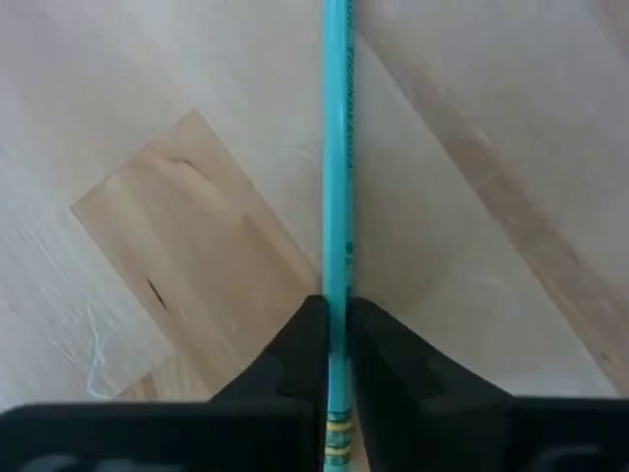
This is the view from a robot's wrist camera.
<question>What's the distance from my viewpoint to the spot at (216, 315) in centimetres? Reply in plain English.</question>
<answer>It's 8.9 cm away.</answer>
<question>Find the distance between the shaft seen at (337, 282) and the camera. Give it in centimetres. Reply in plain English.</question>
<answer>Maybe 8.8 cm.</answer>
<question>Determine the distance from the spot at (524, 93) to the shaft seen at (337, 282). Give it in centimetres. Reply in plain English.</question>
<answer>roughly 5.2 cm</answer>
